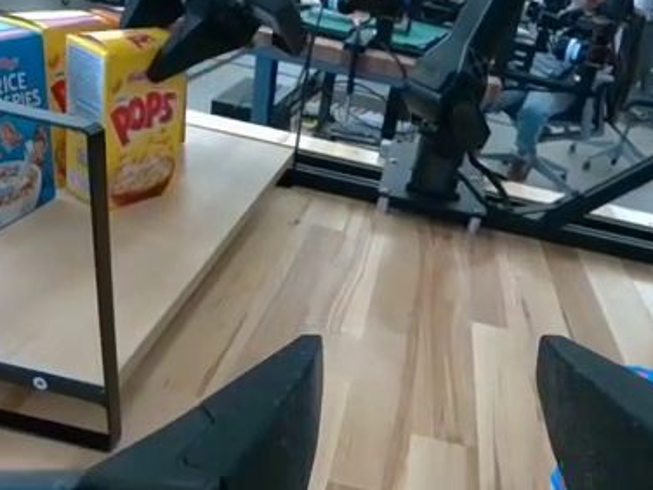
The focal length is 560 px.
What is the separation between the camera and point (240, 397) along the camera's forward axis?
3.06 inches

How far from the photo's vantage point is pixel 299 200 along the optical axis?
0.63 m

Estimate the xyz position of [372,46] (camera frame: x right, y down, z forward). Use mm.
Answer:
(139, -578, 1654)

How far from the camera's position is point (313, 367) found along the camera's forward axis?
0.303ft

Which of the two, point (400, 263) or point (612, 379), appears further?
point (400, 263)

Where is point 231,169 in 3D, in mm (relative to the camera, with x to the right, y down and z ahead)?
(-90, -73, 564)

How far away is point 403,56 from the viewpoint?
164.7cm

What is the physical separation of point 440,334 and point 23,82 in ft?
1.13

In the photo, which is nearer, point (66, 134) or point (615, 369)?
point (615, 369)

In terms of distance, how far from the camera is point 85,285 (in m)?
0.36

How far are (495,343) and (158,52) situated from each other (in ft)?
1.11

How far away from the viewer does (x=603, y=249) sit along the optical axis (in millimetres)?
627

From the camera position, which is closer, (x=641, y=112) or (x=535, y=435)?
(x=535, y=435)

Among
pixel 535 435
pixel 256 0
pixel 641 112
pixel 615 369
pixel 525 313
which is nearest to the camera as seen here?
pixel 615 369

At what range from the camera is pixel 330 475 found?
0.31 metres

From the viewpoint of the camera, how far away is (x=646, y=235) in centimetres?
65.3

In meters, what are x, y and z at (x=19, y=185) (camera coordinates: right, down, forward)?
(-0.211, -0.041, 0.416)

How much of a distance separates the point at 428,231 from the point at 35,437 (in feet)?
1.36

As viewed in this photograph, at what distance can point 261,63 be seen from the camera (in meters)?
1.72

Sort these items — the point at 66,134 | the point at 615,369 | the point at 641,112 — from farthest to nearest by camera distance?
the point at 641,112
the point at 66,134
the point at 615,369

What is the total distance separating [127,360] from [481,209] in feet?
1.44

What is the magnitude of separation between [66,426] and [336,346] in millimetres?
178

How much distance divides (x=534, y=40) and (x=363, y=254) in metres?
1.79
